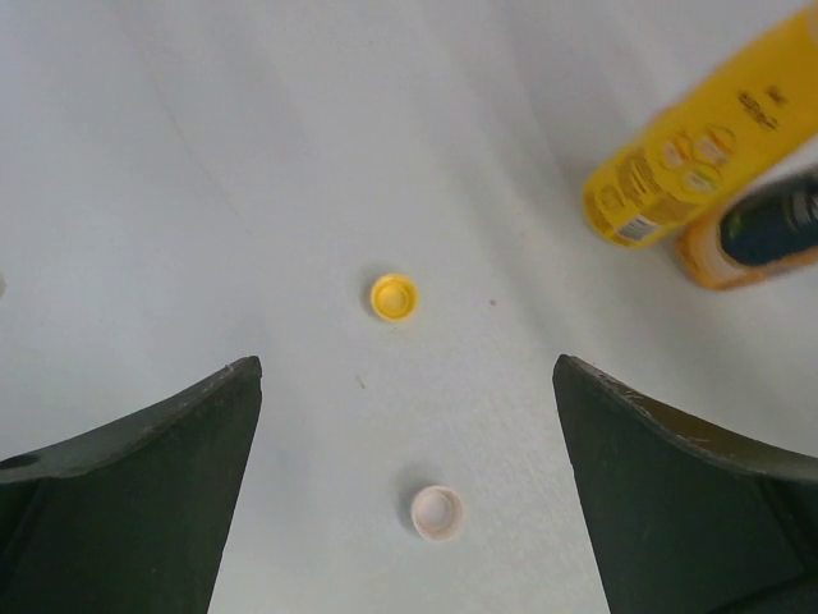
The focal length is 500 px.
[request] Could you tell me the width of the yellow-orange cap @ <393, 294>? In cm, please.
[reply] 3
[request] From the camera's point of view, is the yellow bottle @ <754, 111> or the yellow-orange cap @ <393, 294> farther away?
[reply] yellow-orange cap
